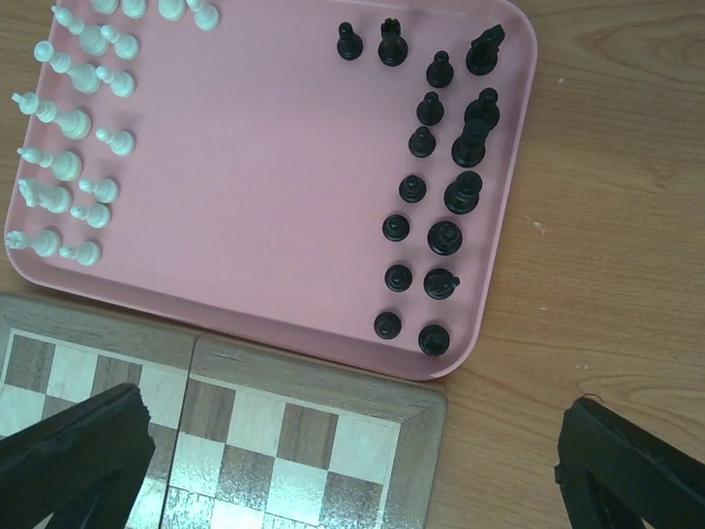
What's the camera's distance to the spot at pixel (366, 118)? 259 mm
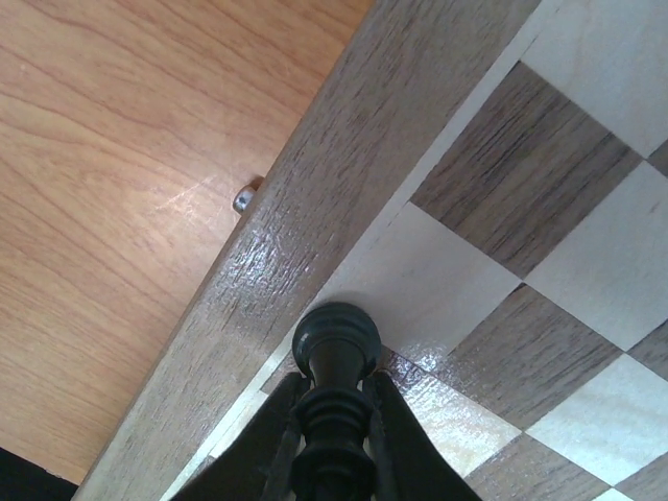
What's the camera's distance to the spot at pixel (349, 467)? 65 mm
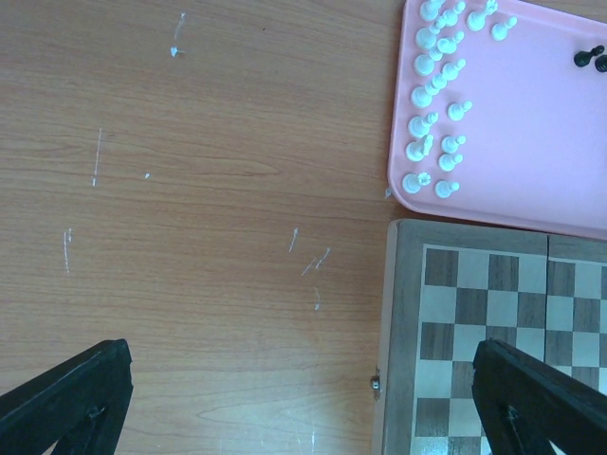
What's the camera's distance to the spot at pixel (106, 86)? 297 mm
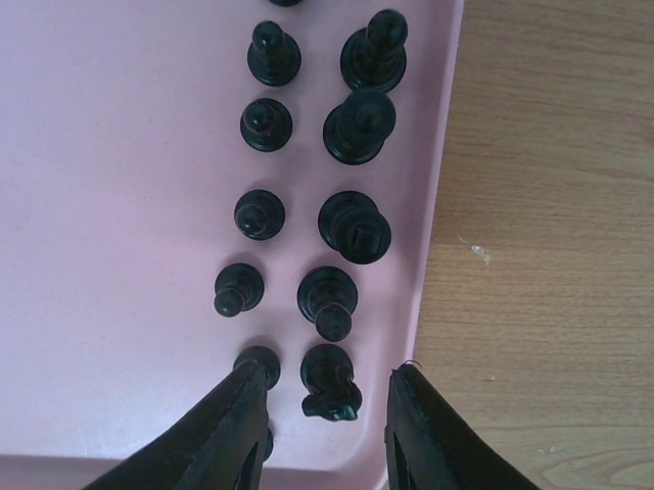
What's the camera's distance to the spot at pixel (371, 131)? 89 mm
